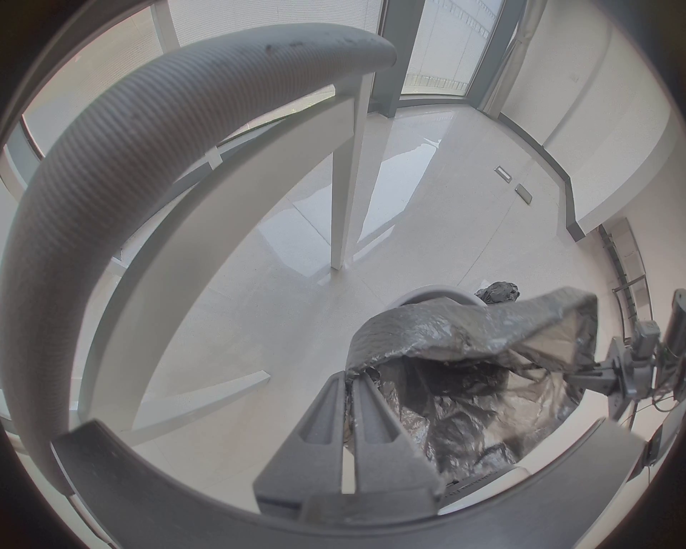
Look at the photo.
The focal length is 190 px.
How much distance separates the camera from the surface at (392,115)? about 82.8 cm
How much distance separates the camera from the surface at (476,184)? about 69.2 cm
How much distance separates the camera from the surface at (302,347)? about 41.2 cm
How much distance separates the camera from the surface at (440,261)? about 52.3 cm
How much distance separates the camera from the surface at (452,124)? about 93.0 cm
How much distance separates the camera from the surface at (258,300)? about 43.9 cm
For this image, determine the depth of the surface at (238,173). about 7.6 cm
